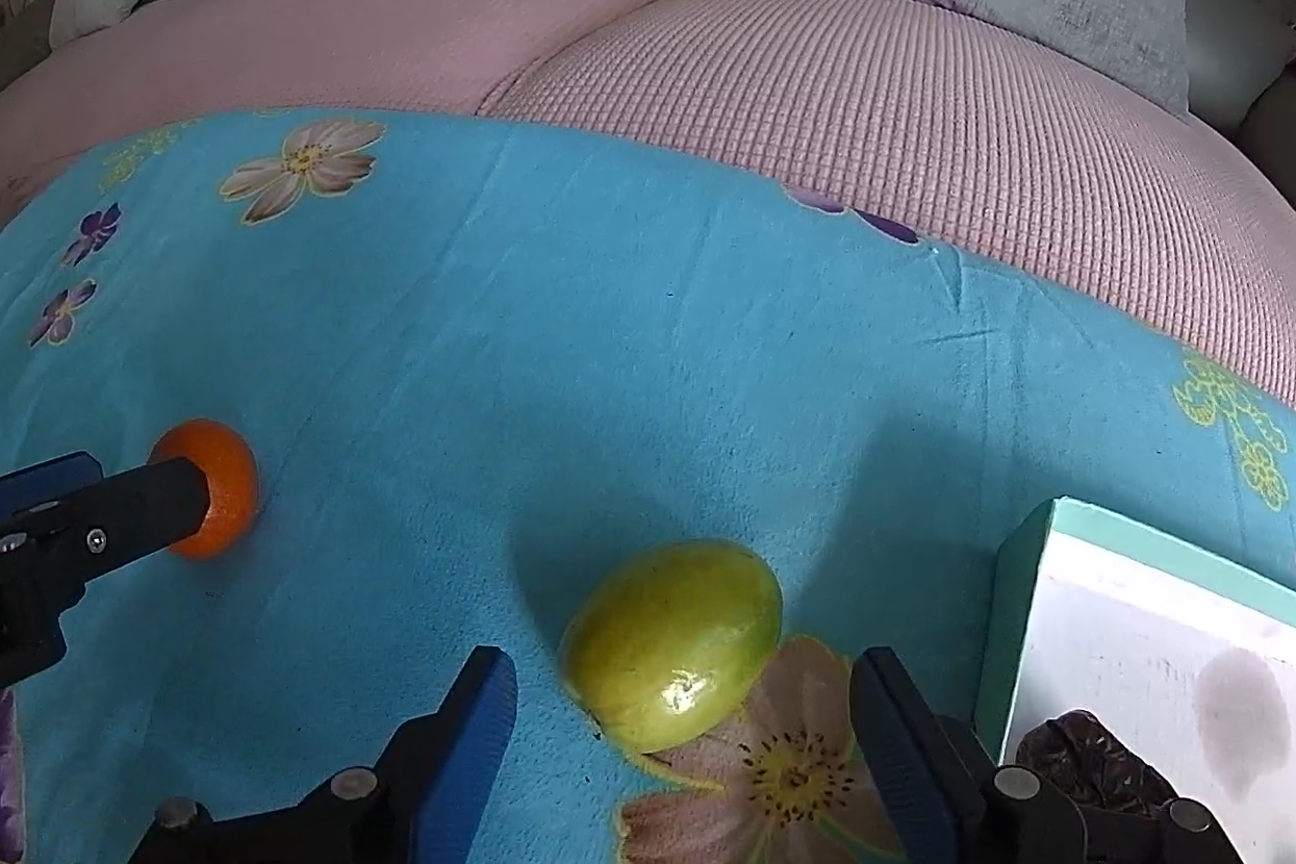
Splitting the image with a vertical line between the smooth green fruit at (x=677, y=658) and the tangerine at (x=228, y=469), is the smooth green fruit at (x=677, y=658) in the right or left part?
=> right
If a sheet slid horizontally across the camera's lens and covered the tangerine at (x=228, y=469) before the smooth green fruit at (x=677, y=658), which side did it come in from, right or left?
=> left
